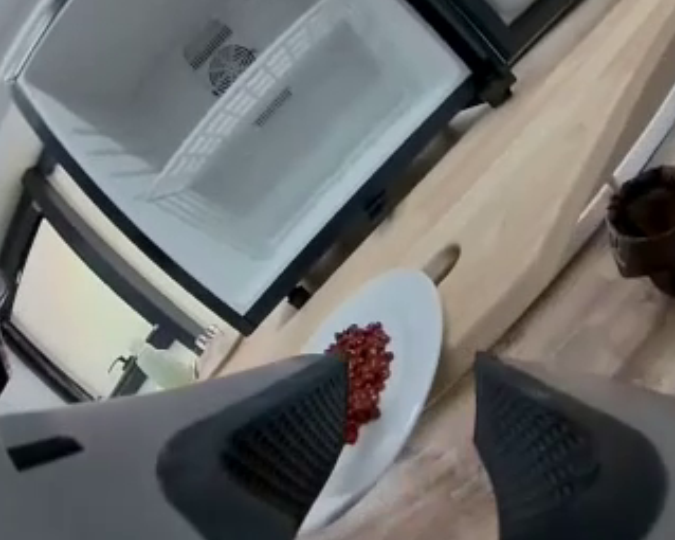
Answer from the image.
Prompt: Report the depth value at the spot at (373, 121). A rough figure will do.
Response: roughly 48 centimeters

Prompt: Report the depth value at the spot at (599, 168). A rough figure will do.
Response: roughly 12 centimeters

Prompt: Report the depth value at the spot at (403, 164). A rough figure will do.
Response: roughly 32 centimeters

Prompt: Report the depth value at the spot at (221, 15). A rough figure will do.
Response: roughly 43 centimeters

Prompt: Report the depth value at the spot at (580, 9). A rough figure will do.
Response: roughly 21 centimeters

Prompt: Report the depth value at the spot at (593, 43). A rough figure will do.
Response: roughly 18 centimeters

